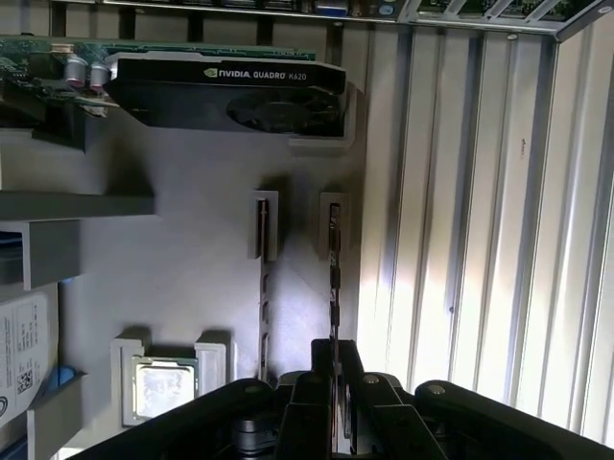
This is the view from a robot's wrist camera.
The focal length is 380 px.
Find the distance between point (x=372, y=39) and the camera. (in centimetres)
~20.4 cm.

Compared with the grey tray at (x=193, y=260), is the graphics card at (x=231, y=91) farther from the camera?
No.

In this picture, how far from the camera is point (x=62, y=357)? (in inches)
~8.6 in.

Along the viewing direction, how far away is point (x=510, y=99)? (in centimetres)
~20.6 cm.

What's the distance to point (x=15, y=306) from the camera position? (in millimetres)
~183 mm.

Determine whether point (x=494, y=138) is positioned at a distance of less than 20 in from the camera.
Yes.

